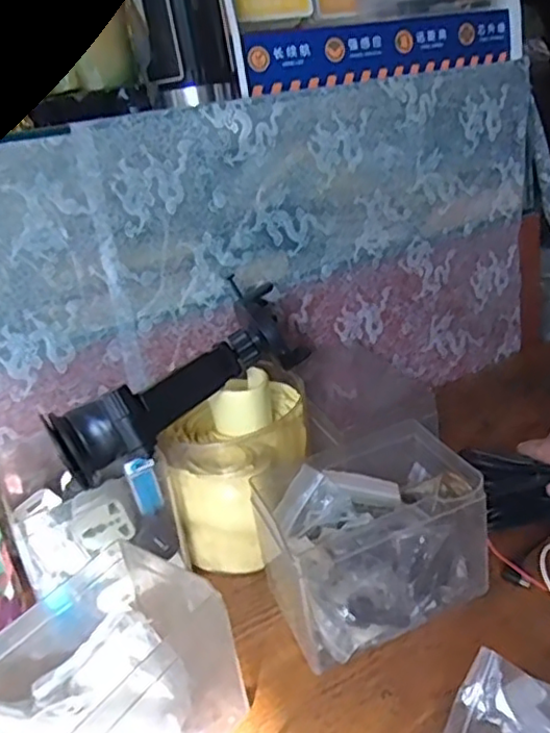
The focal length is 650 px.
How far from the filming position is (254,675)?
1.412 feet

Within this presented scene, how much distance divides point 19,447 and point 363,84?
0.430 metres

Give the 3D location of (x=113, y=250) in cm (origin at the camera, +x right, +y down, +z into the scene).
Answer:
(-12.8, -9.3, 51.9)

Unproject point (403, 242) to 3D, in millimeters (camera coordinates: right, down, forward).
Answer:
(130, -126, 638)

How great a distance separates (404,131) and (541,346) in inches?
12.50

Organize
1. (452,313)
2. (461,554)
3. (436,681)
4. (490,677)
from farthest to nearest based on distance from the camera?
(452,313), (461,554), (436,681), (490,677)

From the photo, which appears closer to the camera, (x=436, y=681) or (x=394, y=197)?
(x=436, y=681)

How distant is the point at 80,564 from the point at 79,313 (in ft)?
0.612

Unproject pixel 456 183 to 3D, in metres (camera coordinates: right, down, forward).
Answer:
(0.188, -0.190, 0.648)

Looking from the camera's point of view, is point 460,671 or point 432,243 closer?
point 460,671

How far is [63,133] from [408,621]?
1.385 ft

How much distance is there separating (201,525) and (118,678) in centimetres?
13.2

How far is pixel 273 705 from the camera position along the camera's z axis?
412mm

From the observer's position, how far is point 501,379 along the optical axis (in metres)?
0.715

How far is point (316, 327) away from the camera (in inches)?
24.48

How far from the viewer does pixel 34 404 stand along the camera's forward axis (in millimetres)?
529

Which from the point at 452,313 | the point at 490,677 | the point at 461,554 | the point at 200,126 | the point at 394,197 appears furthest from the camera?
the point at 452,313

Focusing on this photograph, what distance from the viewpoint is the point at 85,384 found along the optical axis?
0.540 m

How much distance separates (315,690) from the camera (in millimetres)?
415

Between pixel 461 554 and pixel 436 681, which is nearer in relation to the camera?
pixel 436 681

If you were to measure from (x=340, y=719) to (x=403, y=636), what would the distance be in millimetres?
67

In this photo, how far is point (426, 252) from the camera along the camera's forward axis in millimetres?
653

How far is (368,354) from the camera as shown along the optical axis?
655mm
